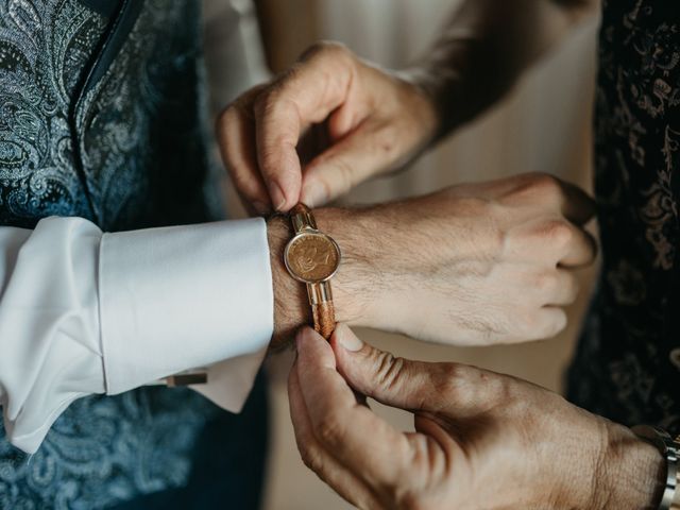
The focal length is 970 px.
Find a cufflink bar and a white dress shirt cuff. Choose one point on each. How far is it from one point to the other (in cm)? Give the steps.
Cufflink bar: pixel (184, 378), depth ≈ 40.9 cm
White dress shirt cuff: pixel (186, 306), depth ≈ 37.5 cm
Offset in the image plane ≈ 3.3 cm
Depth offset = 40.9 - 37.5 = 3.4 cm
Distance = √(offset in the image plane² + depth offset²) = √(3.3² + 3.4²) = 4.7 cm
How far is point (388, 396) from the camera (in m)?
0.378
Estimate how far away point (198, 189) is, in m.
0.501
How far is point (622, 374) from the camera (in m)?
0.489
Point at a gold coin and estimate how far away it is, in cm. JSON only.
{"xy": [312, 257], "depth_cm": 38.9}
